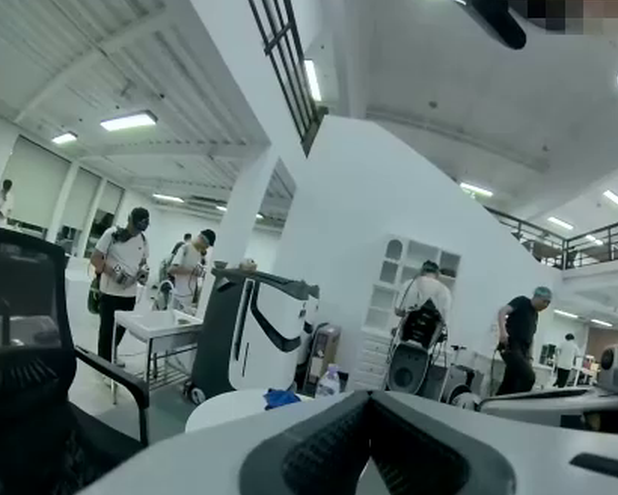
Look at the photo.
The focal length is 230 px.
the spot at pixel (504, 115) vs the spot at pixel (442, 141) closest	the spot at pixel (504, 115)
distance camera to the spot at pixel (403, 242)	2.47 m
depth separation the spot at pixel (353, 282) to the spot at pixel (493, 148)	1.87 m
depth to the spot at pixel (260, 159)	2.35 m
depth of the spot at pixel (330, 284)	2.74 m
